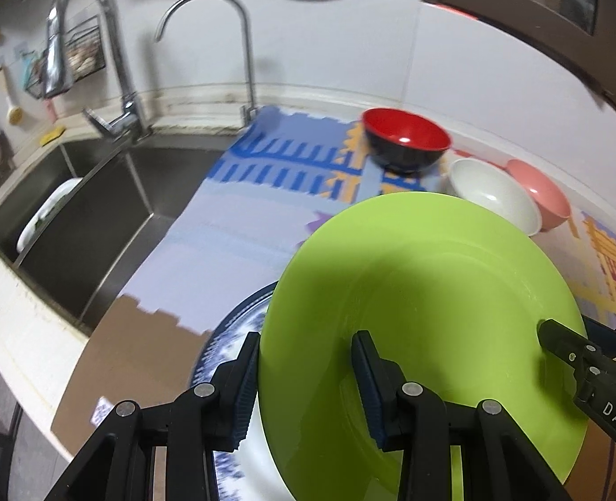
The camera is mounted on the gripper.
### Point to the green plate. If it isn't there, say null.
x=435, y=287

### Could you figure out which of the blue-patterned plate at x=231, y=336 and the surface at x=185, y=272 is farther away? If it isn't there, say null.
The surface at x=185, y=272

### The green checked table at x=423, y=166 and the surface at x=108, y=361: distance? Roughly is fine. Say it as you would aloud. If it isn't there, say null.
null

